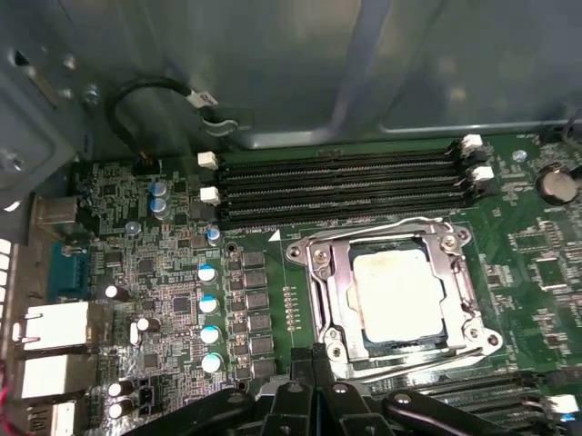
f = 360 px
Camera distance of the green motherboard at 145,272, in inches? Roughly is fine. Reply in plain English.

Relative to the camera, the green motherboard at 145,272 sits at a depth of 7 in.

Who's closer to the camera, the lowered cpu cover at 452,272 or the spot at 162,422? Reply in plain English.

Of the lowered cpu cover at 452,272 and the spot at 162,422, the one in front from the camera's view is the spot at 162,422.

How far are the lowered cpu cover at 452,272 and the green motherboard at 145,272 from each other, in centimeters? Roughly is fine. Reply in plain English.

The distance separating the lowered cpu cover at 452,272 and the green motherboard at 145,272 is roughly 16 cm.

